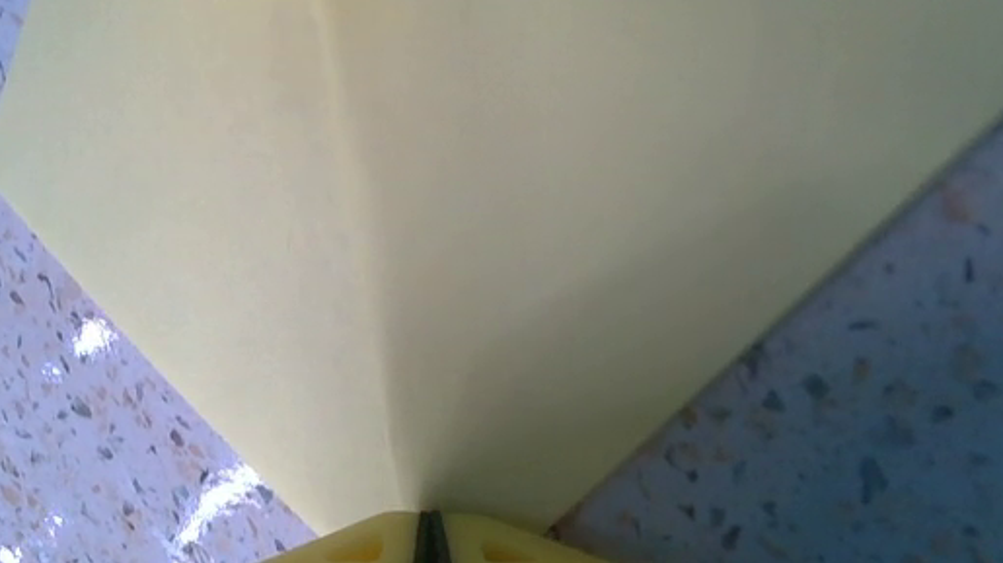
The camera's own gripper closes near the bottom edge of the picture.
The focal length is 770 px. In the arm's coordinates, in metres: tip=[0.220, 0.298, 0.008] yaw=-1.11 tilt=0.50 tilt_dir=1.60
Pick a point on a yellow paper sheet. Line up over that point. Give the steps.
Yellow paper sheet: at (441, 156)
Going straight down, the gripper lands at: (436, 543)
Error right in the picture ~ 0.002 m
Error up in the picture ~ 0.047 m
Picture right, in the arm's axes = (cos(yaw), sin(yaw)) = (cos(-1.11), sin(-1.11)) = (0.445, -0.896)
Picture up, in the arm's axes = (-sin(yaw), cos(yaw)) = (0.896, 0.445)
Move = error right * picture right + error up * picture up = 0.002 * (0.445, -0.896) + 0.047 * (0.896, 0.445) = (0.043, 0.019) m
Goal = tip + move = (0.220, 0.298) + (0.043, 0.019) = (0.263, 0.317) m
Distance to move = sqrt(0.043**2 + 0.019**2) = 0.047 m
Lined up before moving (within 0.02 m)? 0.047 >= 0.02, so no
